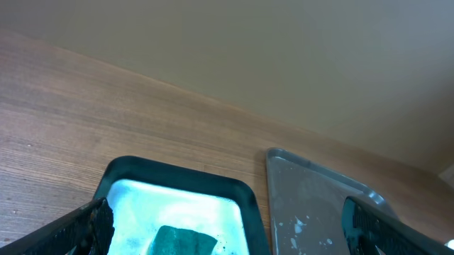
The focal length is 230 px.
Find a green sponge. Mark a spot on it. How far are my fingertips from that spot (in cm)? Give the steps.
Where the fingertips would meet: pixel (225, 209), depth ≈ 9.5 cm
Green sponge: pixel (177, 241), depth ≈ 21.9 cm
Forward = object depth - fingertip depth = 21.9 - 9.5 = 12.4 cm
Right of the fingertips ≈ -4.7 cm
Down from the fingertips ≈ 7.4 cm
Straight-line distance = √(forward² + right² + down²) = √(12.4² + (-4.7)² + 7.4²) = 15.2 cm
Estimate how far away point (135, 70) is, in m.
0.573
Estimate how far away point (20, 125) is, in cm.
30.1
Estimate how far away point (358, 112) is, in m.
0.710
